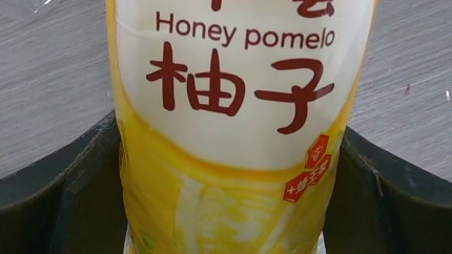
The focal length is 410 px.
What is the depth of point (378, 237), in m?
0.082
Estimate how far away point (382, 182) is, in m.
0.084
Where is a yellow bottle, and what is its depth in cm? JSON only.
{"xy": [244, 28], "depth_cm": 7.4}
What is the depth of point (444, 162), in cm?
34.0
